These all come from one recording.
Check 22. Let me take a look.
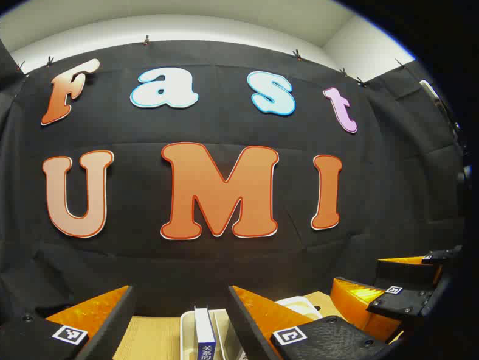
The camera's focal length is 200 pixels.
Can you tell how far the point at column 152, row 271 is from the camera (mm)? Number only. 500
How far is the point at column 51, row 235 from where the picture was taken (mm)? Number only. 391
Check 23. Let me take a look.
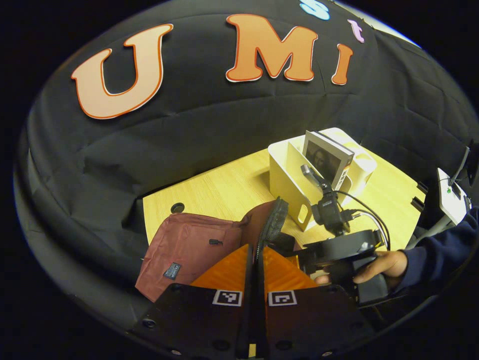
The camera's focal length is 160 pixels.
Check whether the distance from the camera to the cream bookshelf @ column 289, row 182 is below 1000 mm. yes
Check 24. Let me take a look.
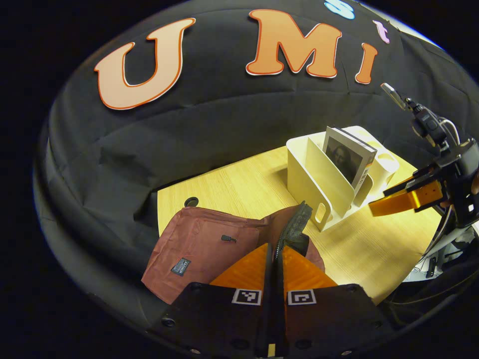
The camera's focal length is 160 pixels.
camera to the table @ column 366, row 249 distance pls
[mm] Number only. 303
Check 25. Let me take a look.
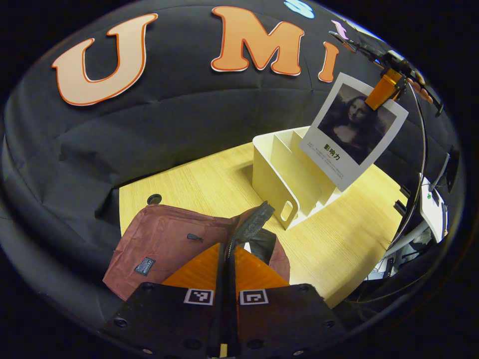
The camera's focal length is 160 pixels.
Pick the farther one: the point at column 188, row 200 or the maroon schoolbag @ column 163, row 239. point at column 188, row 200
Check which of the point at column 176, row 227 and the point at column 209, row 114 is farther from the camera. point at column 209, row 114
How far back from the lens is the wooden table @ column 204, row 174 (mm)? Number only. 588
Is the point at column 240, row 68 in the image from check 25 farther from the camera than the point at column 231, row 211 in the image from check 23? no
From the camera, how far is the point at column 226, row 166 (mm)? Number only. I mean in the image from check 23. 691
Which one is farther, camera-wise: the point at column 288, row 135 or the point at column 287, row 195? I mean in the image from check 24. point at column 288, row 135
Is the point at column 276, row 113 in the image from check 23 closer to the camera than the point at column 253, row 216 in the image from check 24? no
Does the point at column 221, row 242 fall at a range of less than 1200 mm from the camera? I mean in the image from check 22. yes
